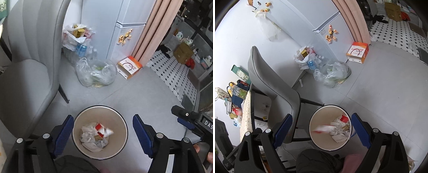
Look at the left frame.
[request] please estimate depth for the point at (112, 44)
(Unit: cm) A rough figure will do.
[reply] Approx. 82 cm.
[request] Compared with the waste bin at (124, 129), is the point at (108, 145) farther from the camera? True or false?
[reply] True.
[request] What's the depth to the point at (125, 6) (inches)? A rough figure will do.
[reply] Approx. 21 in.
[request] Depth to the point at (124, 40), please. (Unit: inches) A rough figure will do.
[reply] Approx. 33 in.
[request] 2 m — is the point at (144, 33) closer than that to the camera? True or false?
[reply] True.
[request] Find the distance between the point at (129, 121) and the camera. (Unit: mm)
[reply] Approx. 873 mm.
